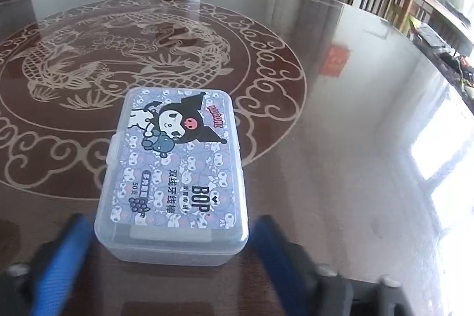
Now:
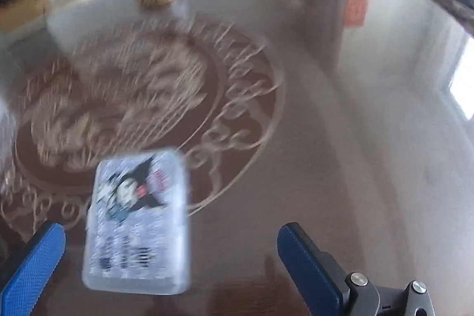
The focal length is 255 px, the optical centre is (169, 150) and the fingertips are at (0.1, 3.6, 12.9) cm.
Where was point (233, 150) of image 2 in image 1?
[270, 119]
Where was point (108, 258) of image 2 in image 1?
[145, 198]
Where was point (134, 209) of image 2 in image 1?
[183, 141]
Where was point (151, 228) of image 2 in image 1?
[210, 164]
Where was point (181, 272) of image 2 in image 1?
[245, 222]
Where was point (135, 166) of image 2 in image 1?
[182, 98]
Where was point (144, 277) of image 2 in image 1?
[204, 225]
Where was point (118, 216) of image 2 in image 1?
[160, 146]
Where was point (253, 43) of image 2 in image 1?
[277, 39]
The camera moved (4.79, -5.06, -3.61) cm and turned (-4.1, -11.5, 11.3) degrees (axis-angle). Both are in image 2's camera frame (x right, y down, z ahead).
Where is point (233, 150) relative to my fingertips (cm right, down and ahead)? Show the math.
Match in image 1: (270, 119)
Lens distortion: small
Without the rotation = (270, 119) rotated by (4.1, 11.5, -11.3) degrees = (326, 69)
Shift in x = 326 - 233 = 93 px
Pixels from centre = 326 - 169 = 157 px
Depth = (focal length · move right - pixels from centre · move ahead) / shift = (255 · 4.79 - 157 · (-3.61)) / 93 = (1221.45 - (-566.77)) / 93 = 1788.22 / 93 = 19.2 cm
Right of the camera ≈ 5.0 cm
Down from the camera ≈ 0.0 cm
From the fingertips = (right, down, depth) - fingertips = (5.0, 0.0, 19.2) - (0.1, 3.6, 12.9) = (4.9, -3.6, 6.3) cm
Between the fingers? no
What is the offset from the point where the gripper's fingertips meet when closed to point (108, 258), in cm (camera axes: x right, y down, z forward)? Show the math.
Match in image 1: (145, 198)
Lens distortion: large, but it mostly cancels out here
Without the rotation = (145, 198) rotated by (4.1, 11.5, -11.3) degrees = (204, 178)
Shift in x = 204 - 108 = 96 px
Pixels from centre = 204 - 169 = 35 px
Depth = (focal length · move right - pixels from centre · move ahead) / shift = (255 · 4.79 - 35 · (-3.61)) / 96 = (1221.45 - (-126.35)) / 96 = 1347.8 / 96 = 14.0 cm
Right of the camera ≈ -3.7 cm
Down from the camera ≈ 6.5 cm
From the fingertips = (right, down, depth) - fingertips = (-3.7, 6.5, 14.0) - (0.1, 3.6, 12.9) = (-3.8, 2.9, 1.1) cm
Between the fingers? no
